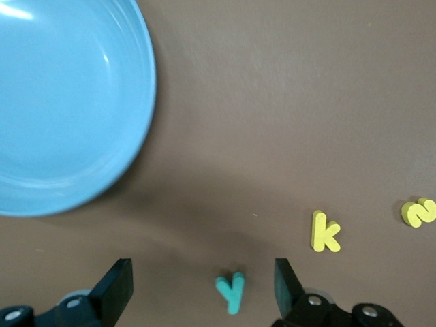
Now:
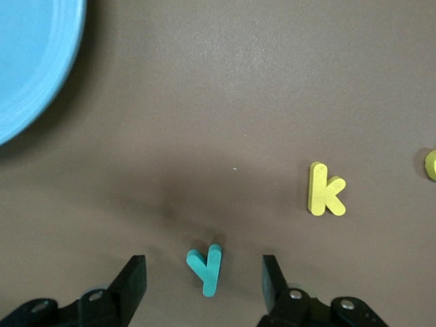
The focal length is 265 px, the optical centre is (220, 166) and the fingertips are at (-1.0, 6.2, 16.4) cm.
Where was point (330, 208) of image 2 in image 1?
[328, 246]
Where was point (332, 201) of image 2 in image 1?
[330, 241]
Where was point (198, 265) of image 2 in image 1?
[224, 289]
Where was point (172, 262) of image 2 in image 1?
[204, 287]
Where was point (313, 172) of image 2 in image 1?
[315, 218]
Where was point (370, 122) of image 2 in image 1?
[359, 180]
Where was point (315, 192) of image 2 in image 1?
[316, 234]
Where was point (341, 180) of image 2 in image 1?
[337, 225]
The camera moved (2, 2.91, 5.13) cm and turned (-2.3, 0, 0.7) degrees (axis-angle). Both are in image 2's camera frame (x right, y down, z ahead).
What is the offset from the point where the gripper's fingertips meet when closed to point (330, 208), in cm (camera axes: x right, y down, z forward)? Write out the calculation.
Match in image 1: (328, 246)
Lens distortion: small
Corrected for the turn = (328, 246) rotated by (2.3, 0, -0.7) degrees = (328, 233)
Disparity in y = 233 - 208 = 25 px
Pixels from centre = 233 - 166 = 67 px
Depth = (focal length × move down - pixels from centre × move ahead) / disparity = (265 × 2.91 - 67 × 5.13) / 25 = (771.15 - 343.71) / 25 = 427.44 / 25 = 17.1 cm
Right of the camera = (x - centre x) × depth / focal length = (330 - 220) × 17.1 / 265 = 7.1 cm
Down from the camera = (y - centre y) × depth / focal length = (208 - 166) × 17.1 / 265 = 2.7 cm
Offset = (right, down, depth) - fingertips = (7.1, 2.7, 17.1) - (-1.0, 6.2, 16.4) = (8.1, -3.5, 0.7) cm
Between the fingers? no
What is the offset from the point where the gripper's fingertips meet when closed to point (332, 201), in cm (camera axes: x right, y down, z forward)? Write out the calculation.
Match in image 1: (330, 241)
Lens distortion: small
Corrected for the turn = (330, 241) rotated by (2.3, 0, -0.7) degrees = (330, 228)
Disparity in y = 228 - 201 = 27 px
Pixels from centre = 228 - 166 = 62 px
Depth = (focal length × move down - pixels from centre × move ahead) / disparity = (265 × 2.91 - 62 × 5.13) / 27 = (771.15 - 318.06) / 27 = 453.09 / 27 = 16.8 cm
Right of the camera = (x - centre x) × depth / focal length = (332 - 220) × 16.8 / 265 = 7.1 cm
Down from the camera = (y - centre y) × depth / focal length = (201 - 166) × 16.8 / 265 = 2.2 cm
Offset = (right, down, depth) - fingertips = (7.1, 2.2, 16.8) - (-1.0, 6.2, 16.4) = (8.1, -4.0, 0.4) cm
Between the fingers? no
